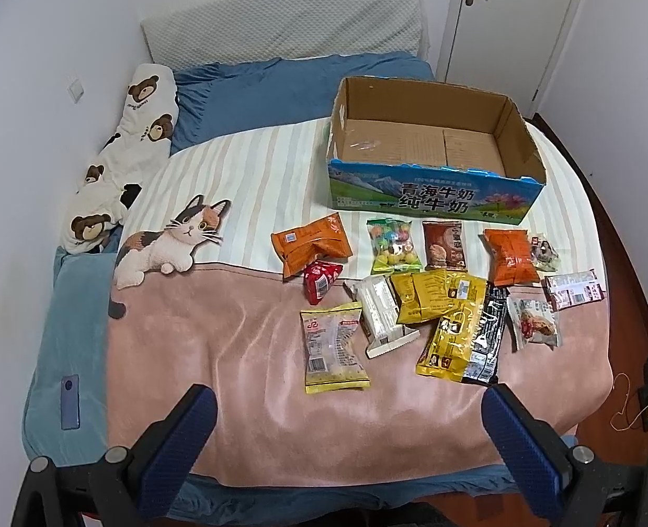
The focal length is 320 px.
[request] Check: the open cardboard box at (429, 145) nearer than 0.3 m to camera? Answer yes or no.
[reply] no
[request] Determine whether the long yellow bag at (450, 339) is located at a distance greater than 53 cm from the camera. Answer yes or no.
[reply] no
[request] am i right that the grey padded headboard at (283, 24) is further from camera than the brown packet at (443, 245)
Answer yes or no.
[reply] yes
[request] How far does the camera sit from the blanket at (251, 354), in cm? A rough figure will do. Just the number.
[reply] 41
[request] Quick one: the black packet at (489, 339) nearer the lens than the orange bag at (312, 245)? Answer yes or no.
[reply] yes
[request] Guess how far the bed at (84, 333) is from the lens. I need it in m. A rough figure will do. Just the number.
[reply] 0.69
